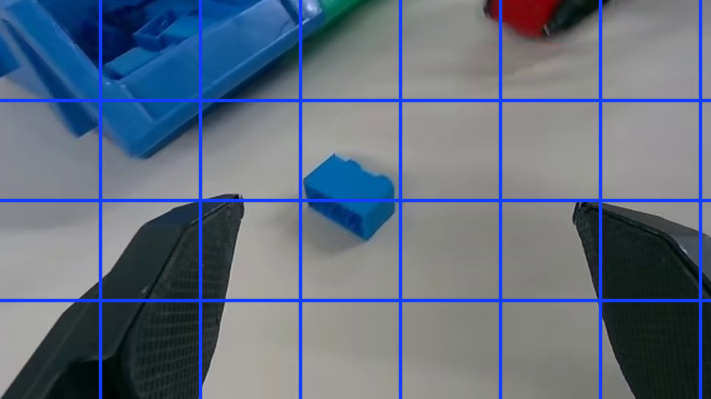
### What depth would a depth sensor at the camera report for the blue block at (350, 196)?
19.0 centimetres

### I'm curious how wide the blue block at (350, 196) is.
2.4 centimetres

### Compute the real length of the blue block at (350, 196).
3.6 centimetres

